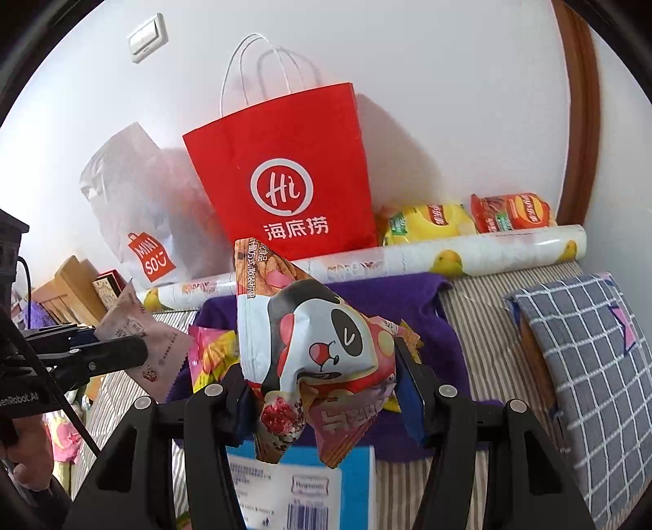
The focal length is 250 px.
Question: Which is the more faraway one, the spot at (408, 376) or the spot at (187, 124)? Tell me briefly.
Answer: Probably the spot at (187, 124).

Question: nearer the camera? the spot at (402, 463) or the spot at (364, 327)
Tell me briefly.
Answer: That's the spot at (364, 327).

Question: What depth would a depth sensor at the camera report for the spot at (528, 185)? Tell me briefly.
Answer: I'd say 37.8 centimetres.

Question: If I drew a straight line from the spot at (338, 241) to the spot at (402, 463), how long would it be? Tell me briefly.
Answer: It comes to 29.6 centimetres.

